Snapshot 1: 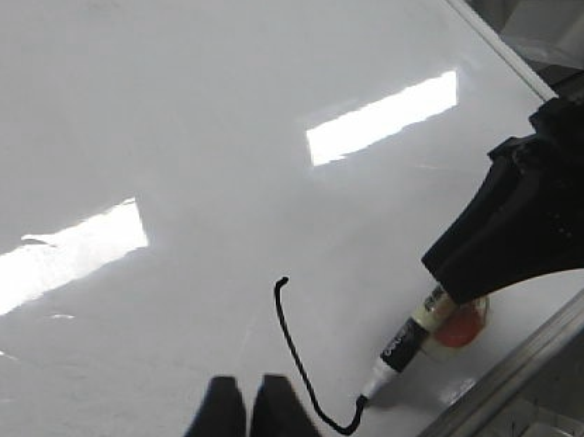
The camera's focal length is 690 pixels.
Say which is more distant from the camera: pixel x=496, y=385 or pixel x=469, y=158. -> pixel x=469, y=158
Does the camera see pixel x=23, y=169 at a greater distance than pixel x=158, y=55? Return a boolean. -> False
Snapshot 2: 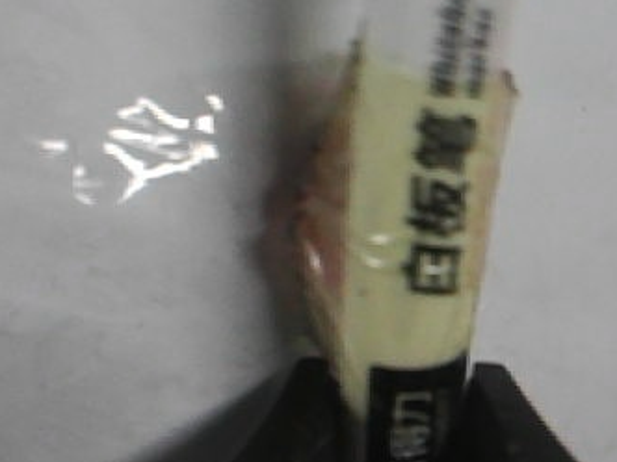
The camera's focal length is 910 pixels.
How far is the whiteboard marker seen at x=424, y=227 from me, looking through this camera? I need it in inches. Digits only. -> 3.4
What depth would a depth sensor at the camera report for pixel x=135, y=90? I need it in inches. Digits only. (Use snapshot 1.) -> 16.8
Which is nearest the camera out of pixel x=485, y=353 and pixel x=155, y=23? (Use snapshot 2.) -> pixel x=155, y=23
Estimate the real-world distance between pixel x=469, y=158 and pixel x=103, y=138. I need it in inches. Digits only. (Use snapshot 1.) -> 11.2
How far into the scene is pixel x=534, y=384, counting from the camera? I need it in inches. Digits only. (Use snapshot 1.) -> 17.4
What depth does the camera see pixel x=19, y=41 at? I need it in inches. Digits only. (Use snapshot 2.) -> 3.7
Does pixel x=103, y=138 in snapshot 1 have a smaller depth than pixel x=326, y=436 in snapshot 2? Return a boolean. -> False
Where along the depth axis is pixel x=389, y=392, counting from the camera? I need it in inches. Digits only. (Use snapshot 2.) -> 3.6
